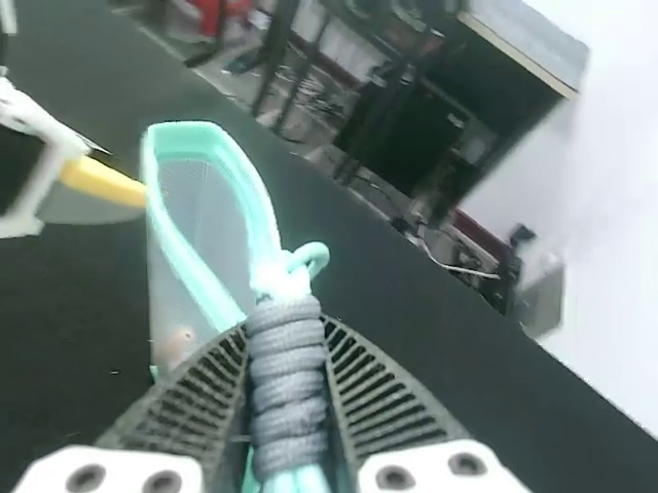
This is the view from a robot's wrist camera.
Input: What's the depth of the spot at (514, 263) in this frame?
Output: 1.93 m
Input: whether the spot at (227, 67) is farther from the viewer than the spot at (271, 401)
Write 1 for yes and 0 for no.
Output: 1
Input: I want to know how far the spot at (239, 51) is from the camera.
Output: 2.04 m
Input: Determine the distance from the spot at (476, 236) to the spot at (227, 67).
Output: 1.27 m
